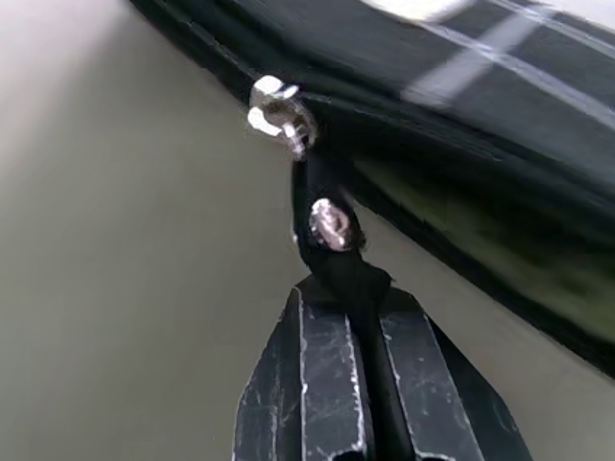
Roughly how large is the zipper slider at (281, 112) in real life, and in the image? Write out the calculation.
Actual size ≈ 1.3 cm
Edges: (251, 90), (316, 137)
Size in pixels = √((316 - 251)² + (137 - 90)²) = 80 px
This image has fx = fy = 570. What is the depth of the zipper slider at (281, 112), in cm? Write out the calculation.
Distance from the camera = focal length · actual size / size in pixels = 570 · 1.3 / 80 = 9.3 cm
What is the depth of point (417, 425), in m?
0.061
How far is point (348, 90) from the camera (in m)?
0.087
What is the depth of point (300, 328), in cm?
7.2
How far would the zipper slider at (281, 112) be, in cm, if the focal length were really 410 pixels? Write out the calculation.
Distance from the camera = focal length · actual size / size in pixels = 410 · 1.3 / 80 = 6.7 cm
